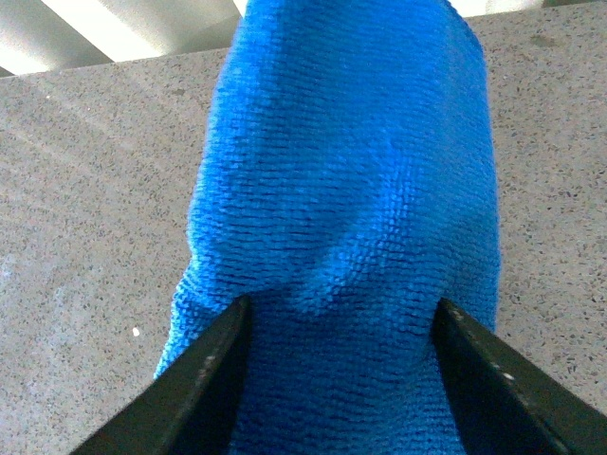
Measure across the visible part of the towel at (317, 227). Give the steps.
Actual size ≈ 9.3 cm
Edge pixels: (188, 227), (498, 227)
Size in the image = 498 − 188 = 310 px
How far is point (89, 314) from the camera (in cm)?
29.6
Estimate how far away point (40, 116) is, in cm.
38.2
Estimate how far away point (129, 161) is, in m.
0.328
